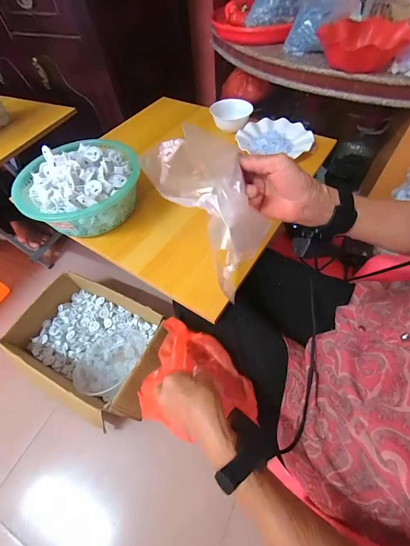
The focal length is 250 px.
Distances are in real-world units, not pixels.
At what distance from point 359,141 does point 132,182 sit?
967 millimetres

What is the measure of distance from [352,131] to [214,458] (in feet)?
4.037

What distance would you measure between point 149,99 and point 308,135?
1.034 m

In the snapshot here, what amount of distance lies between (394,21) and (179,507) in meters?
1.488

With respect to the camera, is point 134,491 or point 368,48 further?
point 134,491

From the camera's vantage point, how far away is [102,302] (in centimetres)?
92.8

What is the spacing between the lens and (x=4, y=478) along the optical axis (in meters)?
0.719

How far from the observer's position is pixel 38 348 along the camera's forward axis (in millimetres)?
855

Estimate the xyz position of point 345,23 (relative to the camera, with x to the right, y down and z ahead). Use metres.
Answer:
(0.382, -0.679, 0.678)

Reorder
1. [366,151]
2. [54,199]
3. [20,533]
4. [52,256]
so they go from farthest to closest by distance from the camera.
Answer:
[52,256] → [366,151] → [20,533] → [54,199]

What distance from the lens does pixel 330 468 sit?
0.321 m

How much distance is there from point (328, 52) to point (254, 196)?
581 mm

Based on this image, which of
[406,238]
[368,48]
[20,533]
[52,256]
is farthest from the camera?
[52,256]

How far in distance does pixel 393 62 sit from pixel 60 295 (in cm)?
123.1

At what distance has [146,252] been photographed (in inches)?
19.18

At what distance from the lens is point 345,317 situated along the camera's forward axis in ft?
1.294

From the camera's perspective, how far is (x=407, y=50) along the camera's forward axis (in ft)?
2.045

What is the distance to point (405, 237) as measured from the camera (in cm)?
33.8

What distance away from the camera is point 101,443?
2.573ft

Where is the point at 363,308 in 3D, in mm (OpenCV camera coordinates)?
(253, 57, 398)

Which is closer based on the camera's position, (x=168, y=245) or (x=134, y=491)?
(x=168, y=245)

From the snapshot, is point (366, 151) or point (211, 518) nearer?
point (211, 518)

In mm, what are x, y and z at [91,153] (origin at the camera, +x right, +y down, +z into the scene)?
(-222, -235, 489)
